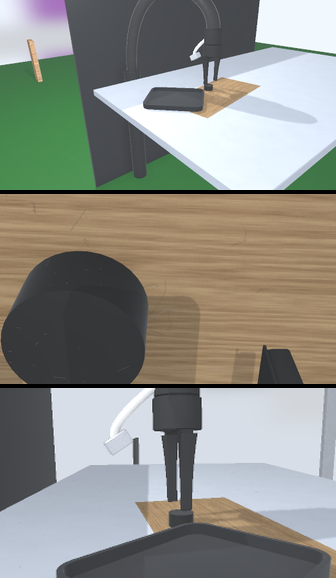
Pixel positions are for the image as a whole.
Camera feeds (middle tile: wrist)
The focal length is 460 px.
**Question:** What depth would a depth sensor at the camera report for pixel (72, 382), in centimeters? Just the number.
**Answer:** 13.8

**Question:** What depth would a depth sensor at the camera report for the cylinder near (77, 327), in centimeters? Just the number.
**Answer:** 12.7

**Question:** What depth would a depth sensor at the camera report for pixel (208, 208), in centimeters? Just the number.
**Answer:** 13.0

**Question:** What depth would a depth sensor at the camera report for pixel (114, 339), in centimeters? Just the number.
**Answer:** 12.9

